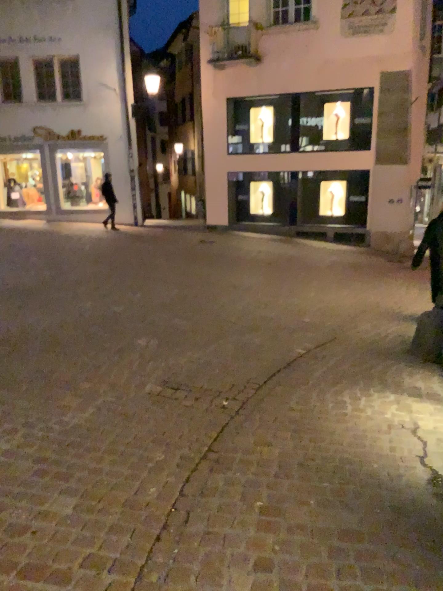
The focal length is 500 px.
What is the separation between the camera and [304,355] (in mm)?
4430

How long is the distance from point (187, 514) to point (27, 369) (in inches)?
82.2

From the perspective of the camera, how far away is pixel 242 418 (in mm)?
3088

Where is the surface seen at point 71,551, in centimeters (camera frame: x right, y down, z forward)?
(-55, 98, 184)

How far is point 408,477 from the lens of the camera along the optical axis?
2361mm

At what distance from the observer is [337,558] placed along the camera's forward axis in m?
1.80

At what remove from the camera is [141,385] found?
11.5ft

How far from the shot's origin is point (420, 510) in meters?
2.10

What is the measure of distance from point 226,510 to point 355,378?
2.01 metres

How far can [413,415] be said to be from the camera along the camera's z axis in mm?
3104

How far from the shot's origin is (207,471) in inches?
95.9

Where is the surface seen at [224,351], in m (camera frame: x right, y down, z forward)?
(0.03, 0.55, 4.43)

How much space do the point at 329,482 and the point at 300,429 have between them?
1.97ft

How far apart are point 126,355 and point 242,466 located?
1.89 meters

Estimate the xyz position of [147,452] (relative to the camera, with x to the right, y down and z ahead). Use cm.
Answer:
(-38, 85, 259)

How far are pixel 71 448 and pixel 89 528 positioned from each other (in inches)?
26.6

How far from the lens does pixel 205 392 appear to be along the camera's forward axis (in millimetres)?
3480
